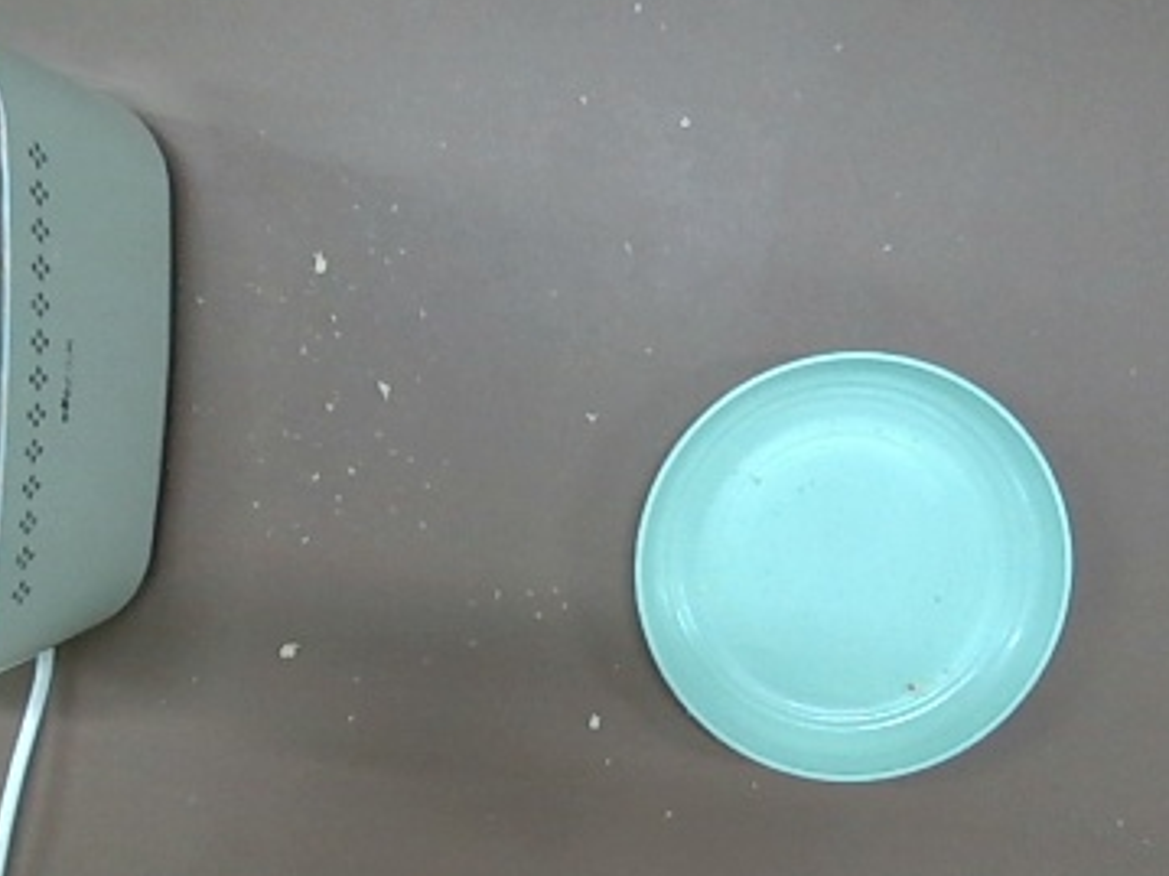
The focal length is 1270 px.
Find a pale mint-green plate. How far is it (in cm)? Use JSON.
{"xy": [854, 565], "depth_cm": 58.9}
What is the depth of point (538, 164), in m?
0.583
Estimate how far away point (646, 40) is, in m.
0.576
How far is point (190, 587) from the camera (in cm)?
60.7
